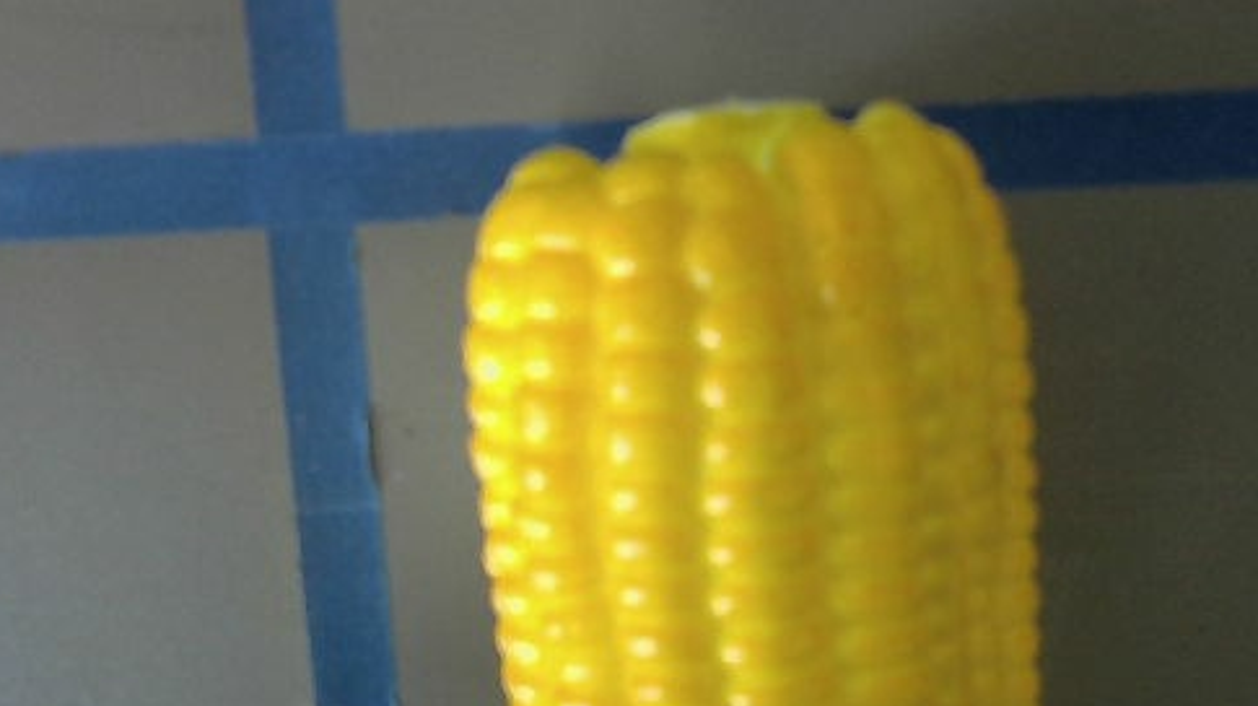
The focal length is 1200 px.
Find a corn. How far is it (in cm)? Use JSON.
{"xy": [750, 377], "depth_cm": 9.2}
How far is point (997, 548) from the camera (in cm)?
10.3
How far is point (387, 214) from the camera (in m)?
0.13
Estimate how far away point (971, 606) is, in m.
0.10
